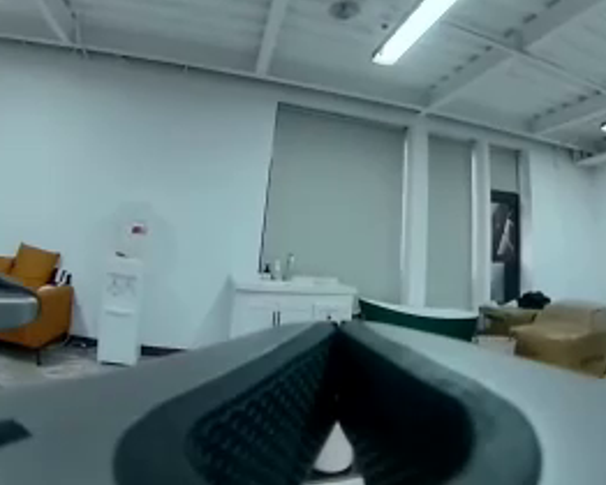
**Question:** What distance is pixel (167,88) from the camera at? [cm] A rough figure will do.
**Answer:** Looks like 296 cm.

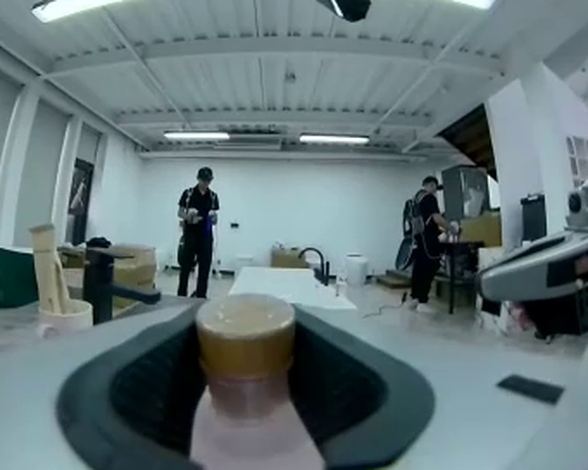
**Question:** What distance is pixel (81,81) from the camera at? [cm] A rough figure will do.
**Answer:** Looks like 225 cm.

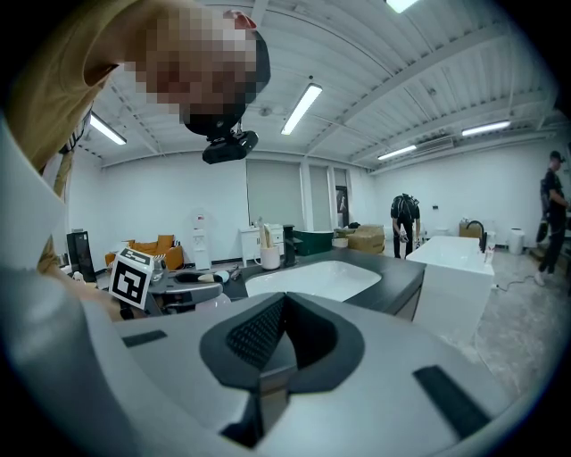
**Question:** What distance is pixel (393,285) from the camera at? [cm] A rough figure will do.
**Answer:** Looks like 31 cm.

